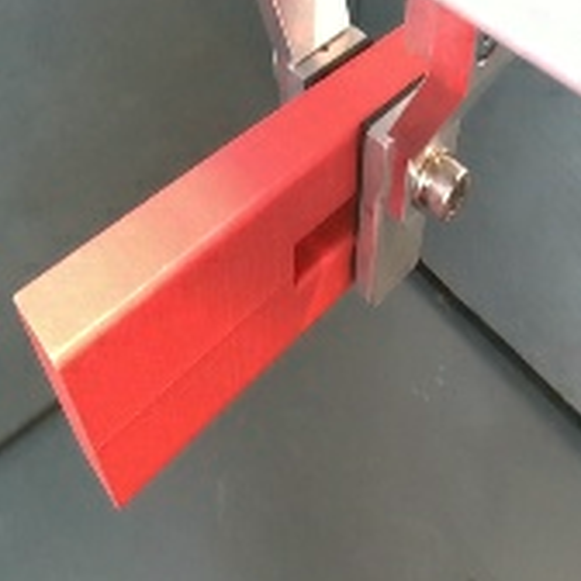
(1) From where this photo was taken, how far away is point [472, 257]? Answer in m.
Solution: 0.343 metres
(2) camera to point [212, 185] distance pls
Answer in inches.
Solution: 4.4 inches
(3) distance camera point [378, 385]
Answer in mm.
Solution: 323 millimetres
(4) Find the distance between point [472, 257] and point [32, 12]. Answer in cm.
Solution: 27.1 centimetres
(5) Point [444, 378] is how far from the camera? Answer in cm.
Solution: 32.6 centimetres
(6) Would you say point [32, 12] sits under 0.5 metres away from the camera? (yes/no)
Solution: yes
